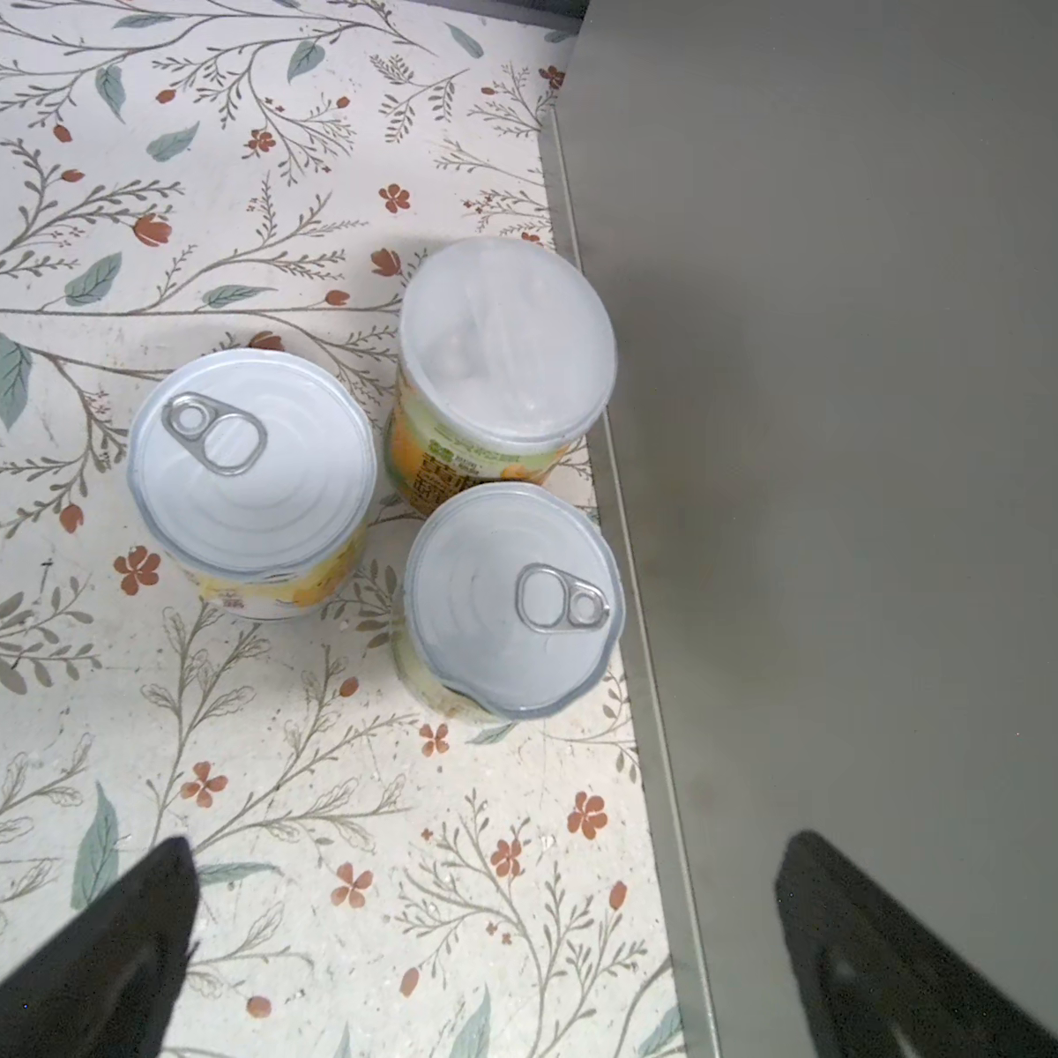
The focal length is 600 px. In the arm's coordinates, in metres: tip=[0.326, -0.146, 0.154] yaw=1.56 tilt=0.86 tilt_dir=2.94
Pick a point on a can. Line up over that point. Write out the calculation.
Can: pixel (249, 431)
Where the gripper would land: (397, 821)
Error right in the image ≈ -0.059 m
Error up in the image ≈ 0.111 m
Image right, in the arm's axes = (cos(yaw), sin(yaw)) = (cos(1.56), sin(1.56)) = (0.011, 1.000)
Image up, in the arm's axes = (-sin(yaw), cos(yaw)) = (-1.000, 0.011)
Move = error right · image right + error up · image up = -0.059 · (0.011, 1.000) + 0.111 · (-1.000, 0.011) = (-0.112, -0.058) m
New position = tip + move = (0.326, -0.146) + (-0.112, -0.058) = (0.214, -0.204) m
Distance to move = √((-0.112)² + (-0.058)²) = 0.126 m
Lined up before moving (within 0.02 m)? 0.126 ≥ 0.02, so no
